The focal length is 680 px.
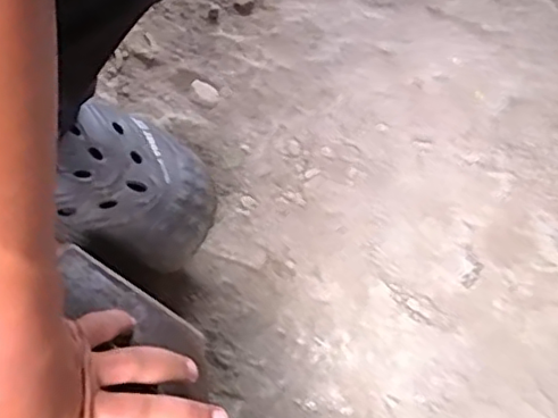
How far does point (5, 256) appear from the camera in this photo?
26.2 centimetres

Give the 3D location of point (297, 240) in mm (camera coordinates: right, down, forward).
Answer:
(13, 24, 577)

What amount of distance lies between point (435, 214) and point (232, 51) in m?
0.24

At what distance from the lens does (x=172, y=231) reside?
0.49 meters

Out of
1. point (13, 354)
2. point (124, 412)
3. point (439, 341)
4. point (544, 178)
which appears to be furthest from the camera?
point (544, 178)

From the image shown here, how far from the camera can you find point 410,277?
1.910ft

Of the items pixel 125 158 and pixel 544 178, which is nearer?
pixel 125 158

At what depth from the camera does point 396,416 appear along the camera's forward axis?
0.53 m

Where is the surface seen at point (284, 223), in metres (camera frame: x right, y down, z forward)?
(0.003, 0.010, 0.580)

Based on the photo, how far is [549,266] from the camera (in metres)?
0.59

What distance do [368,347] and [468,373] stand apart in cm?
7.6

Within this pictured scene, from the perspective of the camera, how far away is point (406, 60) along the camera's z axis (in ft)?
2.20

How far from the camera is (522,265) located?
59.3 centimetres

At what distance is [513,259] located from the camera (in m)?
0.59

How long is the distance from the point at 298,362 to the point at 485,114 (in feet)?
0.97

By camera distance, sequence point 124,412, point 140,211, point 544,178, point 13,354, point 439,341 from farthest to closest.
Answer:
point 544,178
point 439,341
point 140,211
point 124,412
point 13,354

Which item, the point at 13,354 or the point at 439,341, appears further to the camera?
the point at 439,341

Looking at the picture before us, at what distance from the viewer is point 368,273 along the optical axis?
57.9 centimetres

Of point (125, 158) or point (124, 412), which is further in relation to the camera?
point (125, 158)

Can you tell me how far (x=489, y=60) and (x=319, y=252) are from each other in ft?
0.89

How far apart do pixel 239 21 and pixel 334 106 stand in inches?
5.09

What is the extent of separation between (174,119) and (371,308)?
229 millimetres

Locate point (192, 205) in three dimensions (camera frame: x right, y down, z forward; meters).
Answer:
(-0.065, -0.004, 0.499)
